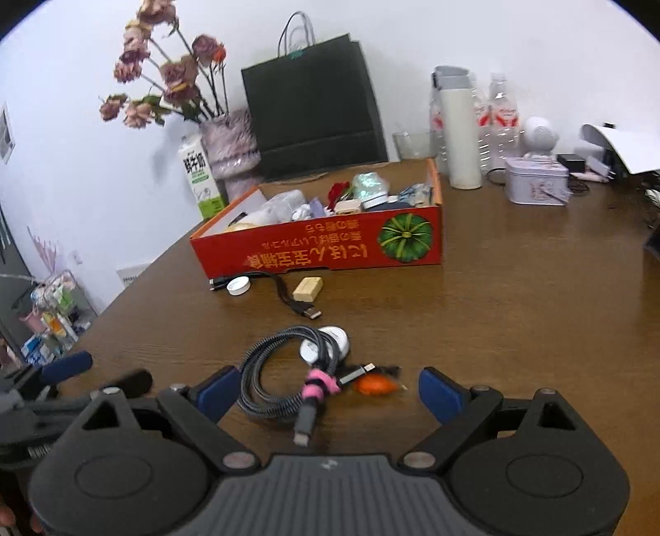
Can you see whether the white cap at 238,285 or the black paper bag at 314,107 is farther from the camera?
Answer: black paper bag
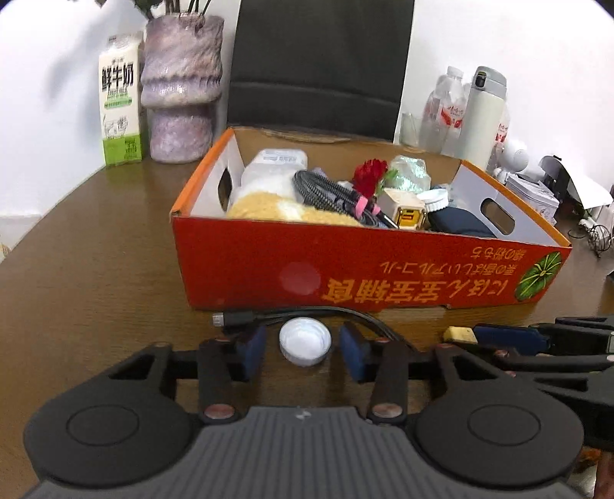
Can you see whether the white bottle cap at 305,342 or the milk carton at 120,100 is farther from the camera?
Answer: milk carton
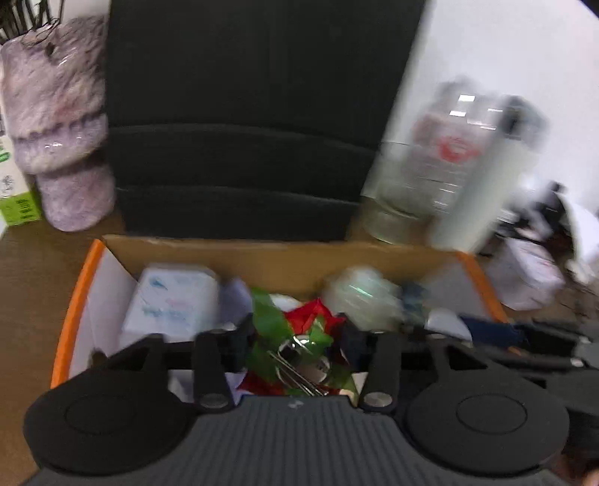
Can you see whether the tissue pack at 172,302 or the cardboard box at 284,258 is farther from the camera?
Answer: cardboard box
